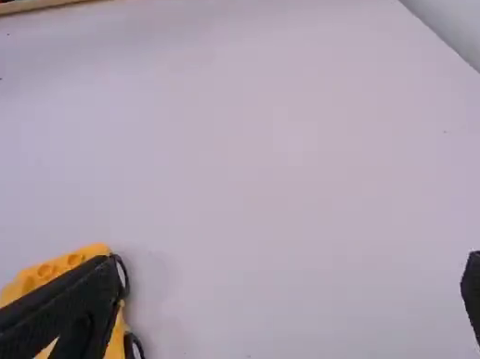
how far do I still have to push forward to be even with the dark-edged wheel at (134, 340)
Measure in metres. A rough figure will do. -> 0.06 m
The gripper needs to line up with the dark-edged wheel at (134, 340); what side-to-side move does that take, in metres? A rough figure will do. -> left: 0.08 m
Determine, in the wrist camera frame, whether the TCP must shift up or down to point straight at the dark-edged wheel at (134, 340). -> down
